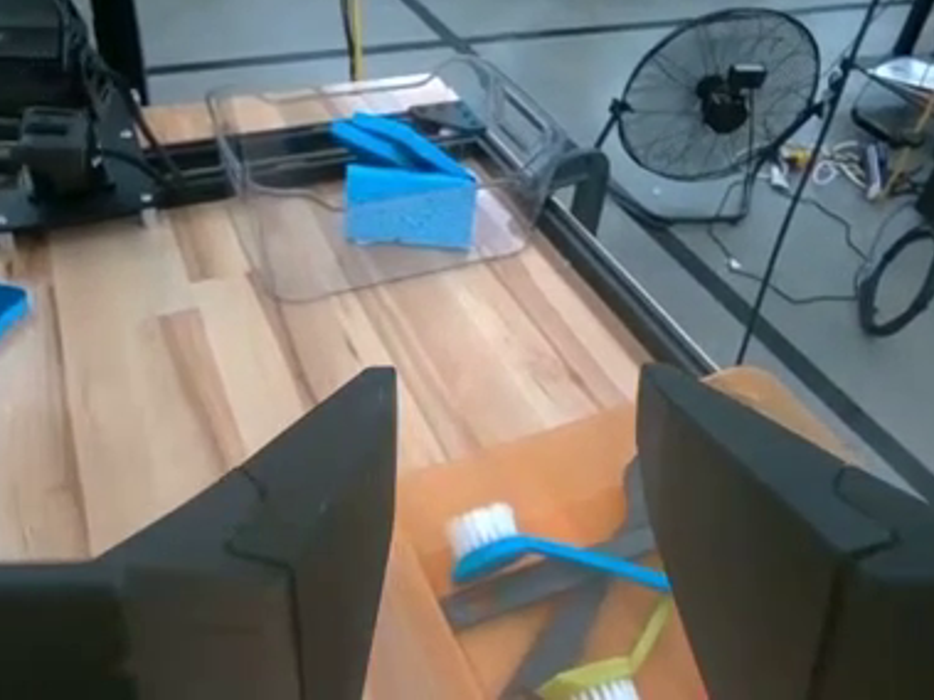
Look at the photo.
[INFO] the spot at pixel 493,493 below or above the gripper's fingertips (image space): Below.
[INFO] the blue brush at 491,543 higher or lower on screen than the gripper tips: Lower.
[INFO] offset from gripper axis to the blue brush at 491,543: Right by 0.011 meters / down by 0.224 meters.
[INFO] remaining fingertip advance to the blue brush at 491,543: 0.237 meters.
